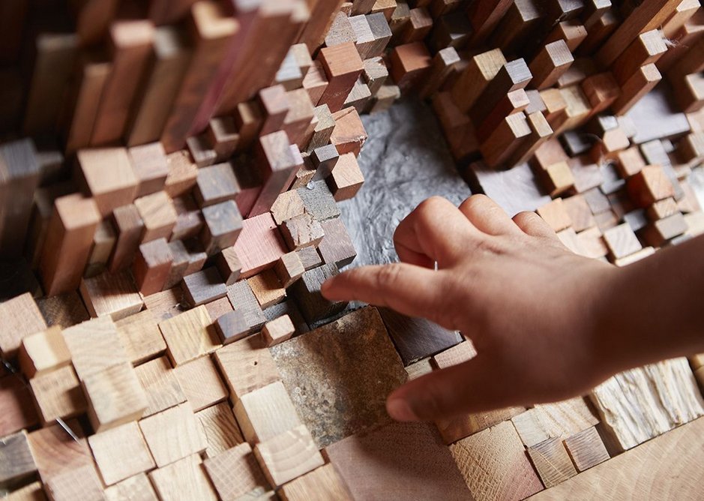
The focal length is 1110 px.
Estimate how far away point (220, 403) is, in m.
0.639
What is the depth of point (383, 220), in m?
0.744
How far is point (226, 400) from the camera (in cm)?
64.1
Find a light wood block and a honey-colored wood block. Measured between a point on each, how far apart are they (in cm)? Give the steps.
Light wood block: at (114, 397), depth: about 58.3 cm
Honey-colored wood block: at (288, 455), depth: about 61.4 cm
Offset in the image plane: about 9.6 cm
Depth offset = 61.4 - 58.3 = 3.1 cm
Straight-line distance = sqrt(offset in the image plane^2 + depth offset^2) = sqrt(9.6^2 + 3.1^2) = 10.1 cm
